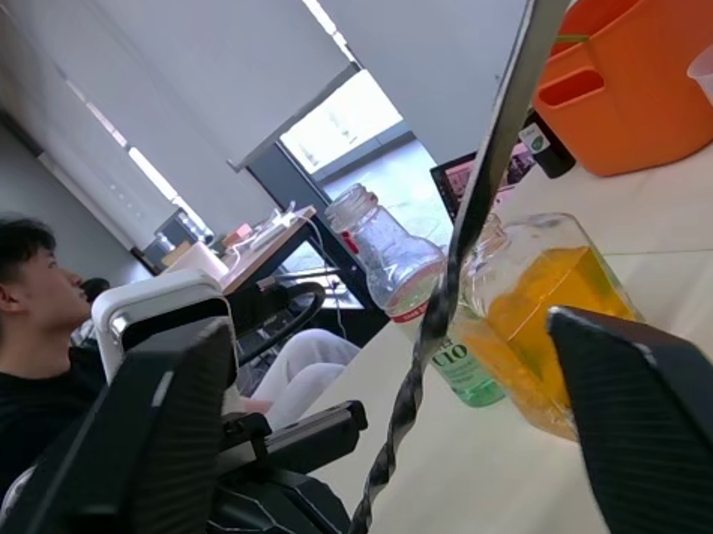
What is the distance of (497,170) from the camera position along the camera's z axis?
0.078 m

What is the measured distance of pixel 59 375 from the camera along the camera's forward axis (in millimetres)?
908

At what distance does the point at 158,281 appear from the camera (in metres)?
0.216

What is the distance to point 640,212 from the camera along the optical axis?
538mm

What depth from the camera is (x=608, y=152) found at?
591mm

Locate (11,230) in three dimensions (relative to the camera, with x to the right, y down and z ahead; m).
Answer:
(-0.534, -0.057, 0.891)

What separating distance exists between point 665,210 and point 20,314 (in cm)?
87.4

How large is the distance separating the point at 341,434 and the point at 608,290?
8.56 inches

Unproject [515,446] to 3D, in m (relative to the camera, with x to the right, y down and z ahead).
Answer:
(0.107, 0.121, 0.399)

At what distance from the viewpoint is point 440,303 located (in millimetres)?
94

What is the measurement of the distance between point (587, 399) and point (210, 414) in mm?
57

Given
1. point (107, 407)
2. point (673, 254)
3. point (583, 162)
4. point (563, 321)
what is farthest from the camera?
point (583, 162)

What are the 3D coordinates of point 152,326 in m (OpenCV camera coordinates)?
(-0.073, 0.021, 0.207)

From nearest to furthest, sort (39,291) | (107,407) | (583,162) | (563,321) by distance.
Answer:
(107,407) < (563,321) < (583,162) < (39,291)

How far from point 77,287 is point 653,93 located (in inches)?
33.79

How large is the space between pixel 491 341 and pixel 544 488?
94 mm

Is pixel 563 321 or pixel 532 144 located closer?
pixel 563 321

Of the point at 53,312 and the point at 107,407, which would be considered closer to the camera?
the point at 107,407

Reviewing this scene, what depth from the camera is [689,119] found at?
531mm

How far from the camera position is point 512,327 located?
34.4cm

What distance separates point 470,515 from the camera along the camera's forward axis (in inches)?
14.70

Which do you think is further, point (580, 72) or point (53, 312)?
point (53, 312)

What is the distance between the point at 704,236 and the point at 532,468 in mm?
223
